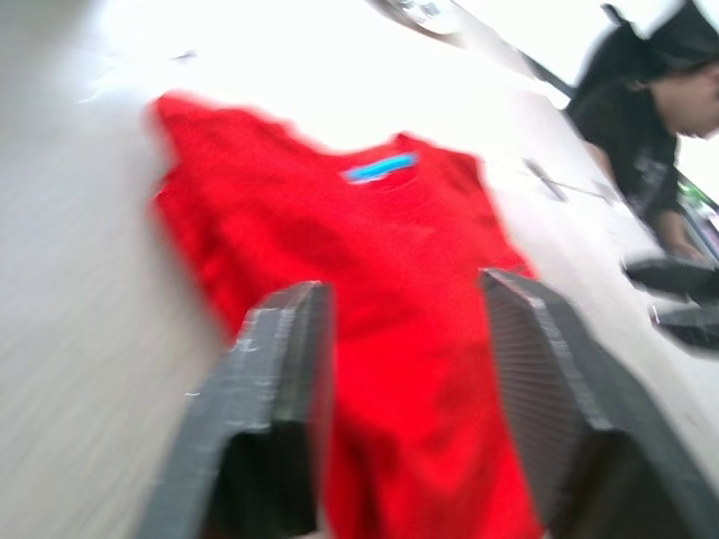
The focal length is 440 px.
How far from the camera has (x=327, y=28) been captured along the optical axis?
0.381 m

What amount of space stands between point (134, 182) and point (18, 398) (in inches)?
3.49

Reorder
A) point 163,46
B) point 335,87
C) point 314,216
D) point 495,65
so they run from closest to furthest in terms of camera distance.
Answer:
point 314,216
point 163,46
point 335,87
point 495,65

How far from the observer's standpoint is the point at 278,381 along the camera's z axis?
0.061 metres

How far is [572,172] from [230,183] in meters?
0.538

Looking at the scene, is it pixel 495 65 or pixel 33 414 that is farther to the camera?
pixel 495 65

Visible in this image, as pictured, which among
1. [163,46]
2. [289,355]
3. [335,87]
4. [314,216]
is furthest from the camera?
[335,87]

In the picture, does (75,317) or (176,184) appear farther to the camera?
(176,184)

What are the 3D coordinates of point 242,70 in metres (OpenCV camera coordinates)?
(-0.071, -0.119, 0.266)

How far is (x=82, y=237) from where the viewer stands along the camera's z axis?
0.488 feet

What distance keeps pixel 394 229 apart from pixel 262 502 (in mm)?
167

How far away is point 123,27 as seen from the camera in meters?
0.227

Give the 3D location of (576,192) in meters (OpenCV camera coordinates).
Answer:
(0.261, -0.090, 0.532)

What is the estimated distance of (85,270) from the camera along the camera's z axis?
0.470 feet

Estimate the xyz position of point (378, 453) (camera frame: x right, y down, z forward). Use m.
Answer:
(0.005, 0.054, 0.129)

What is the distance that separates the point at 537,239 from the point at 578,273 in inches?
1.92

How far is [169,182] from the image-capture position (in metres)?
0.177

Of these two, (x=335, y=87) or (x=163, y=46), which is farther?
(x=335, y=87)

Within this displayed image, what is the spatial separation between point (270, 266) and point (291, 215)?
2.4 cm

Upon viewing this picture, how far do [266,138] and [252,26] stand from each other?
6.28 inches

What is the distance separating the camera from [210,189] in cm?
16.8

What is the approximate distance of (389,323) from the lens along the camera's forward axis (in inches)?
6.48

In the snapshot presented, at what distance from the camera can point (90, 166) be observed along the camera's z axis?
166 mm
